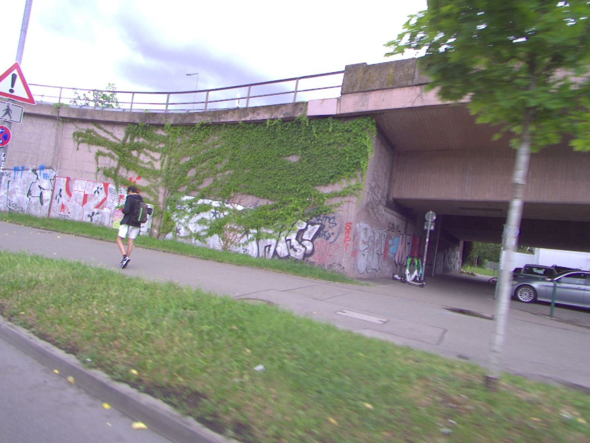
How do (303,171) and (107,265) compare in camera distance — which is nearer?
(107,265)

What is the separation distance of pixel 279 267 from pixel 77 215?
12300 millimetres

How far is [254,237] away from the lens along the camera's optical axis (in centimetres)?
1467

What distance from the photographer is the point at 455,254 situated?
33652 mm

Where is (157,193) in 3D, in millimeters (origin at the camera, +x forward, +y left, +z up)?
(17297, 6426, 1248)

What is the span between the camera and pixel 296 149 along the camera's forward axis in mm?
13991

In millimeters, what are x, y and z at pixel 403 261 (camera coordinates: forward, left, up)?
(18385, -5541, -1989)

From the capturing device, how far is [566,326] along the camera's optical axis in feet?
28.9

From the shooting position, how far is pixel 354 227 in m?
12.6

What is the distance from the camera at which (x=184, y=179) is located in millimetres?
16679

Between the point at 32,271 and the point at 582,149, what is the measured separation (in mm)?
7775

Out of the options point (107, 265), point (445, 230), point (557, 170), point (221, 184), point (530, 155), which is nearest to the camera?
point (530, 155)

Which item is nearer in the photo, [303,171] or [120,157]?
[303,171]

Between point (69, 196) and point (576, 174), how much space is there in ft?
72.4

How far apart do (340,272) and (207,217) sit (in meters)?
6.65

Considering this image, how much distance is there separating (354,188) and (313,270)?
3.10 metres

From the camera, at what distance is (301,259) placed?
1344 cm

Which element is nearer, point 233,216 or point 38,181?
point 233,216

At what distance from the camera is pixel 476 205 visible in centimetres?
1492

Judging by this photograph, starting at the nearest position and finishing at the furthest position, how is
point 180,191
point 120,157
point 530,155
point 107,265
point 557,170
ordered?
1. point 530,155
2. point 107,265
3. point 557,170
4. point 180,191
5. point 120,157

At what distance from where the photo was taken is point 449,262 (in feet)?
102

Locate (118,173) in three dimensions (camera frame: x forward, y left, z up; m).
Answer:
(18.09, 8.58, 2.24)

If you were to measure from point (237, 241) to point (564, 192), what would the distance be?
1228 centimetres
